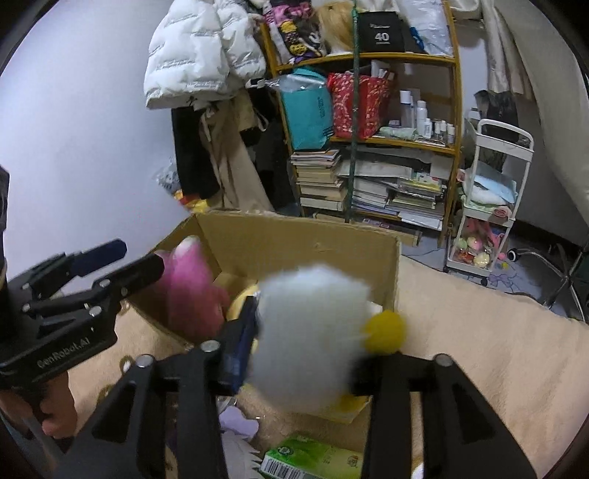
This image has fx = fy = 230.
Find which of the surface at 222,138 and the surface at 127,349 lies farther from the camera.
surface at 222,138
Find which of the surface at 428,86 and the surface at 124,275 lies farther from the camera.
surface at 428,86
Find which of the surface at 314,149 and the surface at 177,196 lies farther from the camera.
surface at 177,196
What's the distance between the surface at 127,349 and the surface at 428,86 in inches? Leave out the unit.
47.9
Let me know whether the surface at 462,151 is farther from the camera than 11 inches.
Yes.
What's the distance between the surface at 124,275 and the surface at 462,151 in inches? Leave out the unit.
36.2
